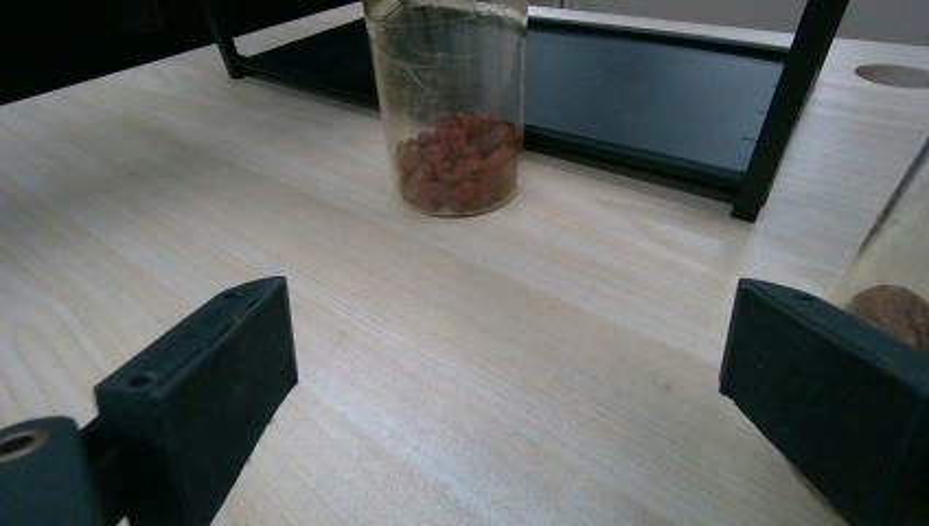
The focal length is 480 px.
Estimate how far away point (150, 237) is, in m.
0.222
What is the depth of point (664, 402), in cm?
14.3
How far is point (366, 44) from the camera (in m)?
0.414
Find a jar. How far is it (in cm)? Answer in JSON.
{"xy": [445, 42], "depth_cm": 17.9}
